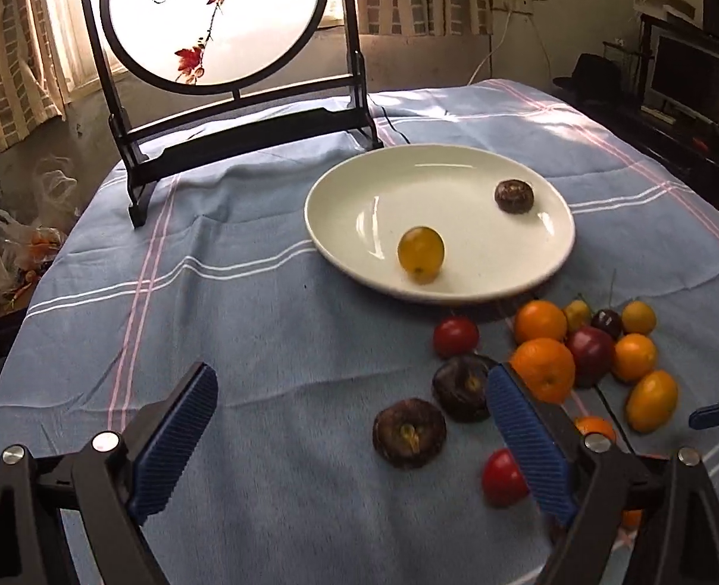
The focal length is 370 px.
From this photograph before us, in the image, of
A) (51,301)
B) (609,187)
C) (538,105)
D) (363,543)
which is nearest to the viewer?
(363,543)

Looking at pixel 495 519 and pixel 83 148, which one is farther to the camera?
pixel 83 148

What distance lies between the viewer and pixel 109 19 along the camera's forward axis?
0.885 feet

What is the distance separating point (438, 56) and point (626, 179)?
91.9cm

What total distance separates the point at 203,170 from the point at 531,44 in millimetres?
1277

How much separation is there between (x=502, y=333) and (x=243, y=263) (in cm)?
23.8

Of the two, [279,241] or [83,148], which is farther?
[83,148]

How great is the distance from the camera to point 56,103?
2.265 ft

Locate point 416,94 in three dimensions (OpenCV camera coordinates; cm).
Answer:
(12.0, -40.2, 66.4)

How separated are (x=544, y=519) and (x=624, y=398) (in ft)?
0.353

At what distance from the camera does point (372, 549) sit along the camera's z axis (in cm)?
15.7

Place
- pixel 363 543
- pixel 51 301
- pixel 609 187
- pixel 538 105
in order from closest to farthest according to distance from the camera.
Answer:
pixel 363 543 → pixel 51 301 → pixel 609 187 → pixel 538 105

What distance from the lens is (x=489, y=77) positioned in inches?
42.68

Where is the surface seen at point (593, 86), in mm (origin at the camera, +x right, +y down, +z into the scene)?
(856, -721, 965)

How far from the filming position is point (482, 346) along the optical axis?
25.0cm

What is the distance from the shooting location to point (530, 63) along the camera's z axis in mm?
1074

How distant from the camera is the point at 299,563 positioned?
0.501 ft

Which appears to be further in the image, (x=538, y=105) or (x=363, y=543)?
(x=538, y=105)

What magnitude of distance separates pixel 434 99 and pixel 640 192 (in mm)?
436

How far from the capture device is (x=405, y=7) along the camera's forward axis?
77.2 cm

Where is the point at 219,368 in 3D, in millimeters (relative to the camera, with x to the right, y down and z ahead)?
(-100, 56, 248)

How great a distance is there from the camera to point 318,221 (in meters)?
0.324

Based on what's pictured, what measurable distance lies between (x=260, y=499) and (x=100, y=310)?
0.828 ft
